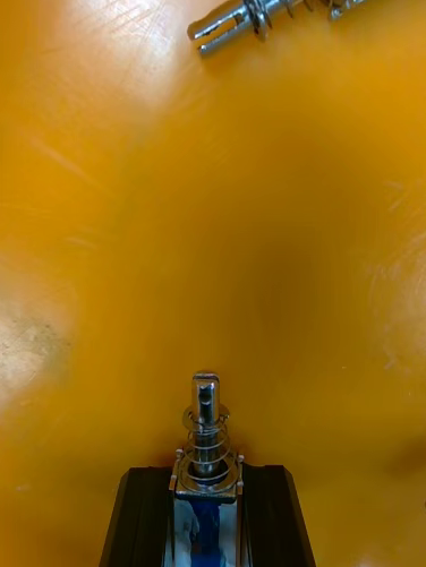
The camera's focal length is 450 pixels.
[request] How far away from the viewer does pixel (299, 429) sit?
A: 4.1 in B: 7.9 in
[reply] A
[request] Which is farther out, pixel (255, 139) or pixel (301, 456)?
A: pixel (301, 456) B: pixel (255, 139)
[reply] A
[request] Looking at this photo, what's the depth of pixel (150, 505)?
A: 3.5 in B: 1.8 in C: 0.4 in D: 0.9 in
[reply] A
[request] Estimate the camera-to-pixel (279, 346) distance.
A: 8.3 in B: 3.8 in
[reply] B
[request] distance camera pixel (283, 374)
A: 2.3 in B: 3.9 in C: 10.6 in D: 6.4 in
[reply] B
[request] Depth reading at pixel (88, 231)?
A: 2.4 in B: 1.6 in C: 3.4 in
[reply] C
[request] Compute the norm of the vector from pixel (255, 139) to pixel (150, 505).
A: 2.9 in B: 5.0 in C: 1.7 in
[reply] A
